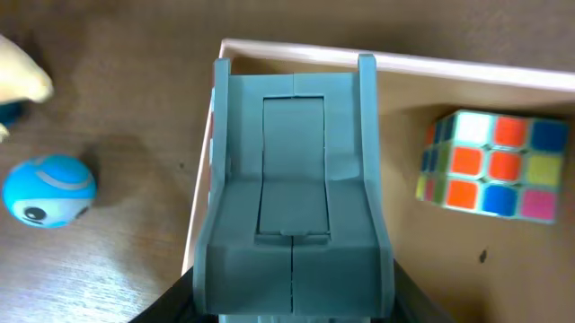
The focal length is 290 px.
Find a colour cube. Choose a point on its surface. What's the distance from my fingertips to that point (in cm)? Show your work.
Where the fingertips would meet: pixel (284, 267), depth ≈ 9.5 cm
Colour cube: pixel (494, 153), depth ≈ 15.9 cm
Ahead = object depth - fingertip depth = 15.9 - 9.5 = 6.4 cm
Right of the fingertips ≈ 11.5 cm
Down from the fingertips ≈ -3.8 cm
Total distance = √(ahead² + right² + down²) = √(6.4² + 11.5² + (-3.8)²) = 13.7 cm
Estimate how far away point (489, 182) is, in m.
0.158
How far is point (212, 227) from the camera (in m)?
0.077
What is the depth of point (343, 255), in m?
0.070
